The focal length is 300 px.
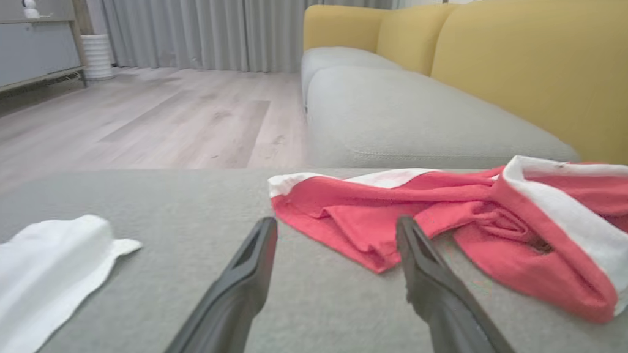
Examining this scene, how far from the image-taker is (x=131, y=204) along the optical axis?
29.9 centimetres

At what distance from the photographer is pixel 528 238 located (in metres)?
0.201

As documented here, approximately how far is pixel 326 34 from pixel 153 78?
1.626m

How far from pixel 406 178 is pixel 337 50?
6.668 feet

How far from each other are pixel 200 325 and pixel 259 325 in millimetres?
121

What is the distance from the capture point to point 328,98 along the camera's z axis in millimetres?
923

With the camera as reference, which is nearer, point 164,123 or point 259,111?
point 164,123

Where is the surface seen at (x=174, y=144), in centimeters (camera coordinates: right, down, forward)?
(-65.2, -14.6, 146.0)

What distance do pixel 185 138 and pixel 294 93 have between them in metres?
1.234

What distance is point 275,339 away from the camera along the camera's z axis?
16.4cm

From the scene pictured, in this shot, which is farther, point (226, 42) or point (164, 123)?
point (226, 42)

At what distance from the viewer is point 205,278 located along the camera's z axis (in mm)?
206

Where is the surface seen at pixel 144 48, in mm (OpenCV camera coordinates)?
(-1818, -1377, 3408)

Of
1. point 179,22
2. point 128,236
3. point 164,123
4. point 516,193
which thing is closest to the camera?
point 516,193

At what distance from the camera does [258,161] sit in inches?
52.15

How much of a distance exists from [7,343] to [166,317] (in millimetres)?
83

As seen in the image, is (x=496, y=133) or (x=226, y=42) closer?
(x=496, y=133)

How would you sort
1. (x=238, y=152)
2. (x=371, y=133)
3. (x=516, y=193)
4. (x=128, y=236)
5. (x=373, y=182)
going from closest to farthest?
(x=516, y=193) < (x=128, y=236) < (x=373, y=182) < (x=371, y=133) < (x=238, y=152)

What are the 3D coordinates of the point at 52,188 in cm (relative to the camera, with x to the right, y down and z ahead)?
(-28.6, 1.3, 33.8)

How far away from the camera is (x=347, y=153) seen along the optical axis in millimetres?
577

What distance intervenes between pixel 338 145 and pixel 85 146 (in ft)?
4.437

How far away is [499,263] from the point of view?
0.198 m

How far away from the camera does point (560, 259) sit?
0.175m
